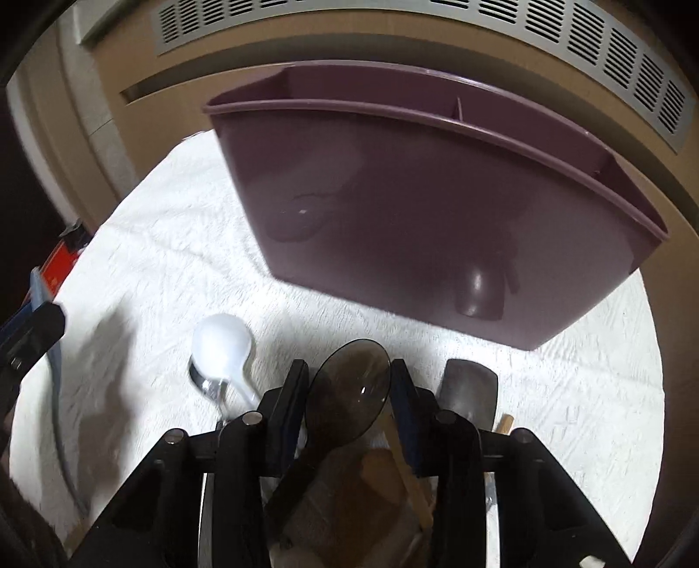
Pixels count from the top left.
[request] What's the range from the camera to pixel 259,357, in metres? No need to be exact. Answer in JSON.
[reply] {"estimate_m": 0.13}
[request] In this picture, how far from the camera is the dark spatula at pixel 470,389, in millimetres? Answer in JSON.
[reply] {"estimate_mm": 116}
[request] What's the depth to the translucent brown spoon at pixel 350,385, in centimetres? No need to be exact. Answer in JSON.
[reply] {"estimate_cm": 11}
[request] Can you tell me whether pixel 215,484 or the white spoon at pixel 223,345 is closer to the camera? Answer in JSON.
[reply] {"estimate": "pixel 215,484"}
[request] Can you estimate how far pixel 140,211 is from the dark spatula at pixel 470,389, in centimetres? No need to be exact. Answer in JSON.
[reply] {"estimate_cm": 30}
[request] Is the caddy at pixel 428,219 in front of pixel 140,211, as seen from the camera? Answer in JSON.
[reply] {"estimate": true}
